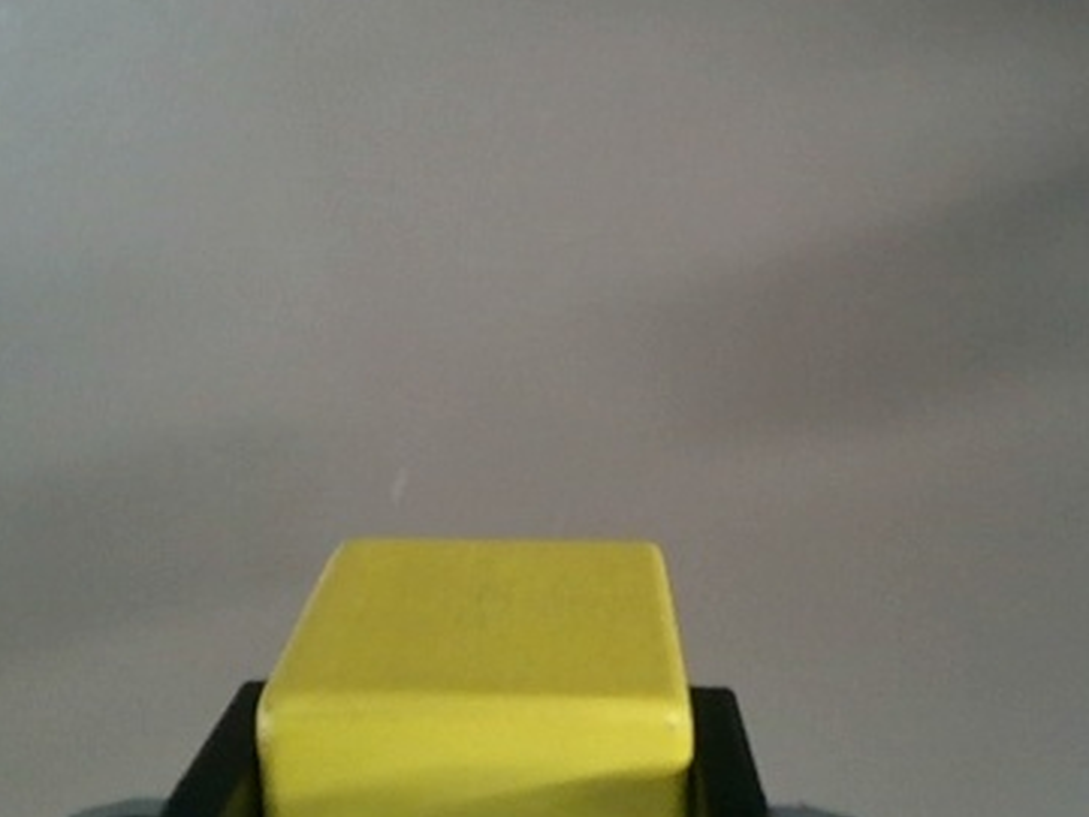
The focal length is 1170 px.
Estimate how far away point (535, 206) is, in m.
0.361
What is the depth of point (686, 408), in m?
0.382
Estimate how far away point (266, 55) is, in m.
0.347
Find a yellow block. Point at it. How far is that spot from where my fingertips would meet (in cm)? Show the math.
Where the fingertips would meet: at (494, 752), depth ≈ 16.4 cm
Yellow block: at (475, 722), depth ≈ 12.9 cm
Ahead = object depth - fingertip depth = 12.9 - 16.4 = -3.5 cm
Right of the fingertips ≈ 0.0 cm
Down from the fingertips ≈ -1.6 cm
Distance = √(ahead² + right² + down²) = √((-3.5)² + 0.0² + (-1.6)²) = 3.8 cm
